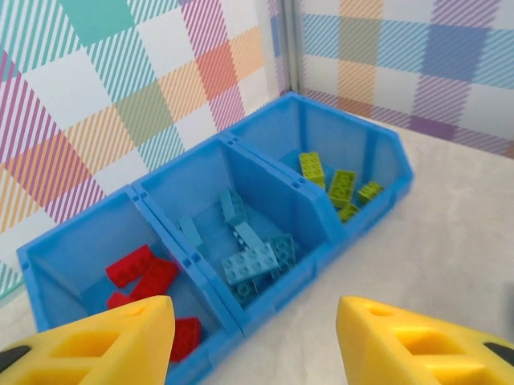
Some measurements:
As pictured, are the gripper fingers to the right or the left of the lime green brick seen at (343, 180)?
Left
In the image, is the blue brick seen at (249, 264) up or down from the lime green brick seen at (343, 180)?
Down
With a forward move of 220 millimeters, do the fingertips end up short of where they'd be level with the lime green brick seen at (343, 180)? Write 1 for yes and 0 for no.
1
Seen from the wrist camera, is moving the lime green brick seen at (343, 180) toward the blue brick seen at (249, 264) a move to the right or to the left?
Left
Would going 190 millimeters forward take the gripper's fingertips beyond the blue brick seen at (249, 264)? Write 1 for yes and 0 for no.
0
